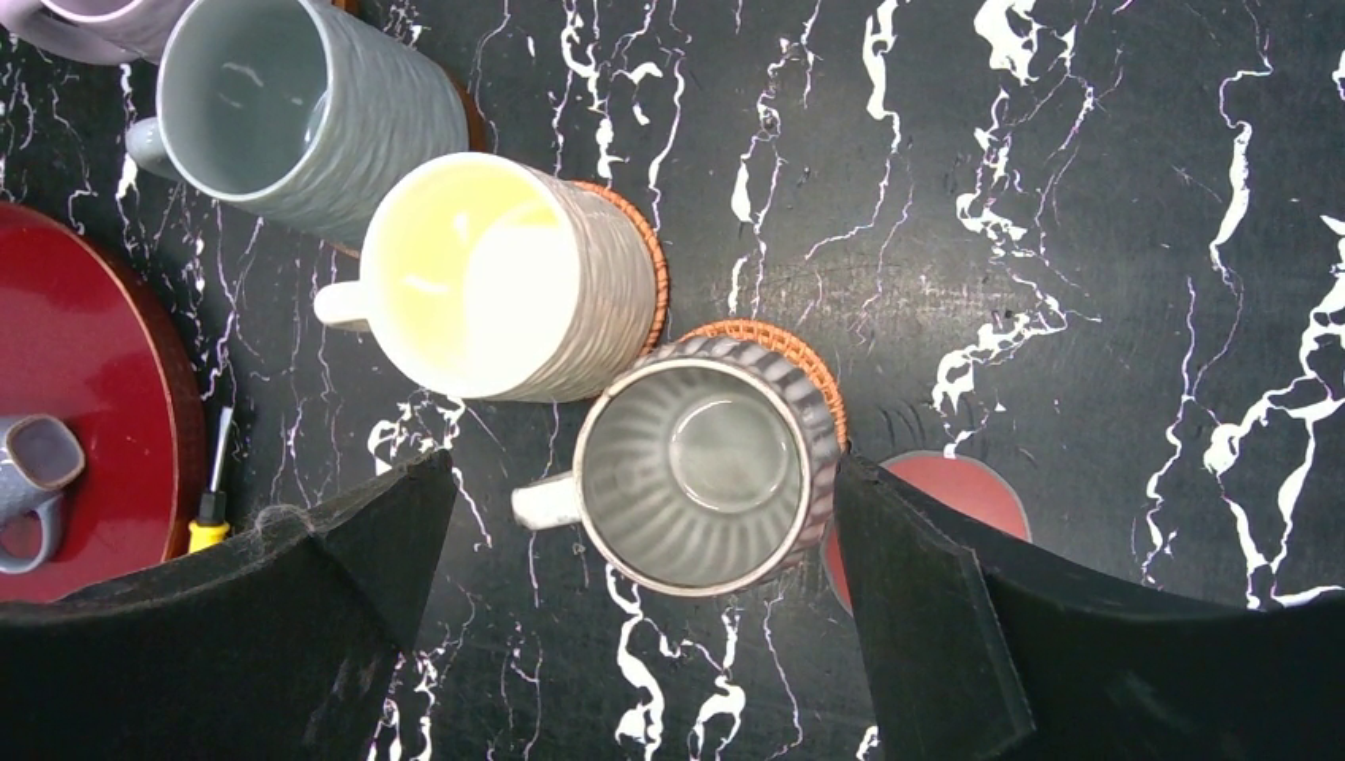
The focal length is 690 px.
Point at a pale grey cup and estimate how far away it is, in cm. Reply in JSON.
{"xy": [693, 492], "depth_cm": 31.4}
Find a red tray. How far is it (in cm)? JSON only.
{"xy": [95, 368], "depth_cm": 41.1}
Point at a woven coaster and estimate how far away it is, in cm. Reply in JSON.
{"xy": [651, 244], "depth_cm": 32.4}
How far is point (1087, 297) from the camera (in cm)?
28.5
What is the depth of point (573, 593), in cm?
34.5
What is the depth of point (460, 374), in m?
0.255
